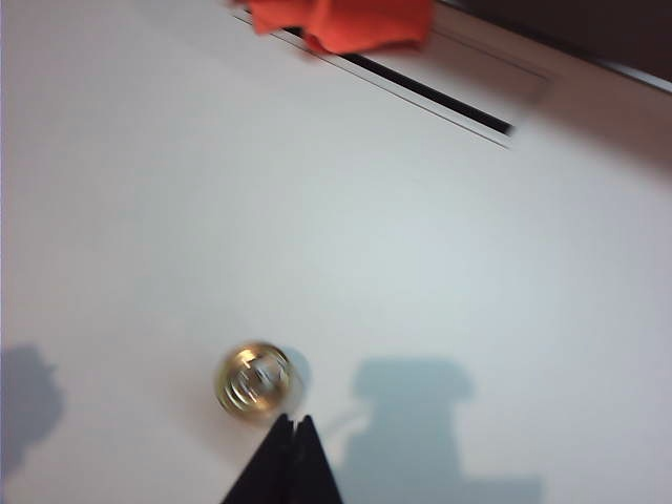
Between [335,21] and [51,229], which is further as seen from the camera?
[335,21]

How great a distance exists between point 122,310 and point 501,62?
0.476 m

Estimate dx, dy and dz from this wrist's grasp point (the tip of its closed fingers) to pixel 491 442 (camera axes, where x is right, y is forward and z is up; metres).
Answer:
(0.127, 0.281, -0.114)

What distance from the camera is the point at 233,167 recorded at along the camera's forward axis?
1.661ft

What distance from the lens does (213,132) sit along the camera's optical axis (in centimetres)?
52.8

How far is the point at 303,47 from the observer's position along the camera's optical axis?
57.3 cm

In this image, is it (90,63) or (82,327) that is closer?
(82,327)

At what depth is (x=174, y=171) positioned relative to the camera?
509 millimetres

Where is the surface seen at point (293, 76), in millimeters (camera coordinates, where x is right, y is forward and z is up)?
(-56, 555, 202)

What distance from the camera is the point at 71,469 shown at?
39.0cm

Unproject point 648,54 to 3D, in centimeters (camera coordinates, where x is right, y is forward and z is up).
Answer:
(30.5, 47.5, 19.5)

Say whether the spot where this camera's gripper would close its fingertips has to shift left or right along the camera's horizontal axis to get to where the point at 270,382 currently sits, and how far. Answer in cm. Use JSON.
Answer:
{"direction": "left", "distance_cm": 4.2}

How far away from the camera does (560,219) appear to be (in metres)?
0.453

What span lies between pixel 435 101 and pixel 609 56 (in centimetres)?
20.2

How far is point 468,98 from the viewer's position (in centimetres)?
52.2

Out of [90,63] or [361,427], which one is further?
[90,63]

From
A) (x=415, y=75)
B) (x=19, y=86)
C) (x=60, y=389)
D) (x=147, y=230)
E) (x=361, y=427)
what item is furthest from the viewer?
(x=19, y=86)

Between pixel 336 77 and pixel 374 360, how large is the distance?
32.7 cm

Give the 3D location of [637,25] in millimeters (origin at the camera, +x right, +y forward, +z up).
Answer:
(282, 455, 215)

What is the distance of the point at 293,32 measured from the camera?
0.585 meters

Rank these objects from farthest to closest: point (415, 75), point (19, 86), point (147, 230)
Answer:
1. point (19, 86)
2. point (415, 75)
3. point (147, 230)

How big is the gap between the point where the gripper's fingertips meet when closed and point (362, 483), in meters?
0.312

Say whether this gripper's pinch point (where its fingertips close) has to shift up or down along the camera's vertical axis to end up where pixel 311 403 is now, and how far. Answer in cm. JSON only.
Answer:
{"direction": "down", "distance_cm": 9.1}

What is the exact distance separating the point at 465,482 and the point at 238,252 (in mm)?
279

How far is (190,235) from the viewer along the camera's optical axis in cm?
47.5

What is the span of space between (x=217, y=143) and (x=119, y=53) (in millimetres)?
202

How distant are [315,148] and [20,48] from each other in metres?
0.425
